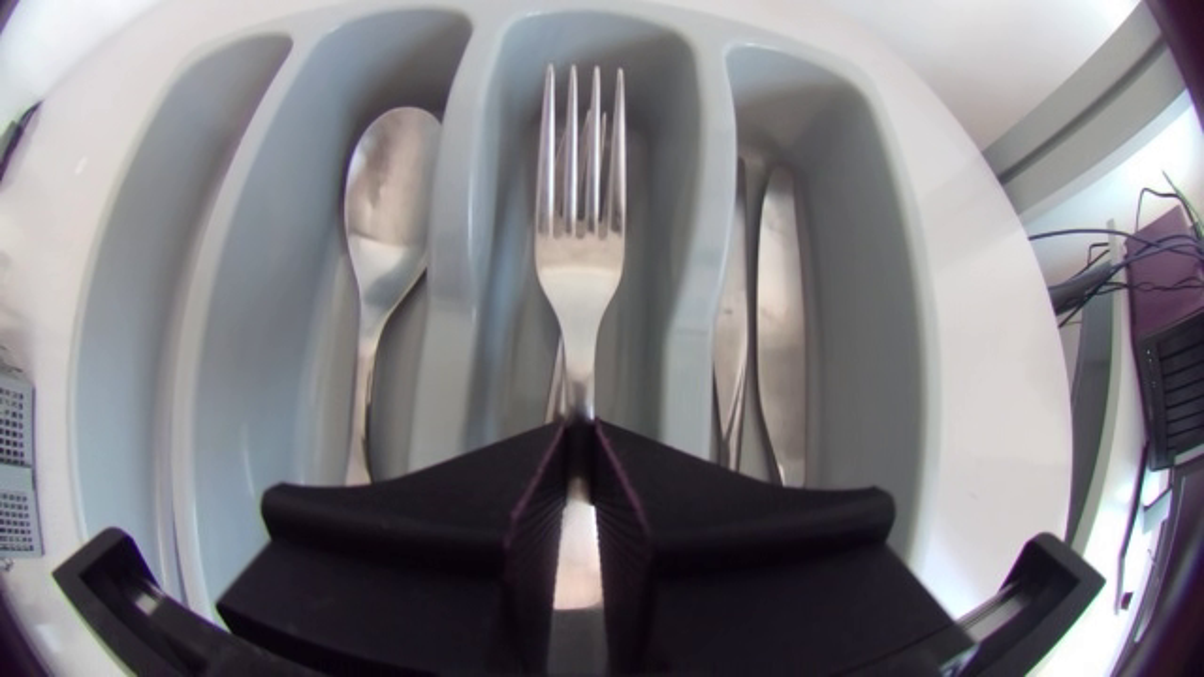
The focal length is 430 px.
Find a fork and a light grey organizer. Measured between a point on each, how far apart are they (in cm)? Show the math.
Fork: pixel (578, 224), depth ≈ 11.4 cm
Light grey organizer: pixel (249, 318), depth ≈ 9.4 cm
Difference across the image ≈ 9.7 cm
Depth difference = 11.4 − 9.4 = 2.0 cm
Distance = √(difference across the image² + depth difference²) = √(9.7² + 2.0²) = 9.9 cm
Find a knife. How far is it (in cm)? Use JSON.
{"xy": [779, 254], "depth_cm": 14.6}
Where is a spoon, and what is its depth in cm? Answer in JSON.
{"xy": [390, 172], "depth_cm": 12.4}
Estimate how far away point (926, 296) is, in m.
0.094
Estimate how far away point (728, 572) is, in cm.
4.6
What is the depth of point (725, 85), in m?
0.103
